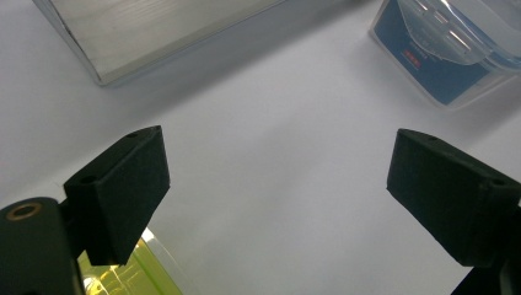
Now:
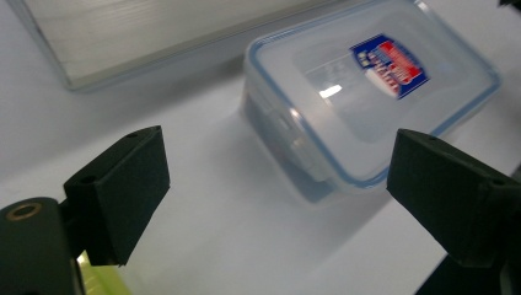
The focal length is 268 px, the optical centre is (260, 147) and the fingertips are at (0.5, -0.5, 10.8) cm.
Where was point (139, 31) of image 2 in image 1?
[160, 21]
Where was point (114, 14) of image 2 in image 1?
[135, 6]
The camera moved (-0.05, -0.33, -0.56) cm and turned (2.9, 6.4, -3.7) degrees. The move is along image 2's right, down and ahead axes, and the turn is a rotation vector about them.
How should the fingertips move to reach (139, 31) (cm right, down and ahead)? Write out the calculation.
Same point in image 1: (160, 21)
Lens distortion: small
Corrected for the turn = (160, 21) rotated by (-2.9, -6.4, 3.7) degrees = (135, 24)
Shift in y = 24 - 31 = -7 px, too small to triangulate
Estimated depth ~ 23.0 cm
Right of the camera ~ -10.5 cm
Down from the camera ~ -10.1 cm
Offset = (right, down, depth) - fingertips = (-10.5, -10.1, 23.0) - (0.5, -0.5, 10.8) = (-11.0, -9.6, 12.2) cm
Between the fingers? no
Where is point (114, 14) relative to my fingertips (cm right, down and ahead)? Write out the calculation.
Same point in image 1: (135, 6)
Lens distortion: small
Corrected for the turn = (135, 6) rotated by (-2.9, -6.4, 3.7) degrees = (110, 6)
Shift in y = 6 - 14 = -8 px, too small to triangulate
Estimated depth ~ 23.2 cm
Right of the camera ~ -12.8 cm
Down from the camera ~ -11.7 cm
Offset = (right, down, depth) - fingertips = (-12.8, -11.7, 23.2) - (0.5, -0.5, 10.8) = (-13.3, -11.2, 12.4) cm
Between the fingers? no
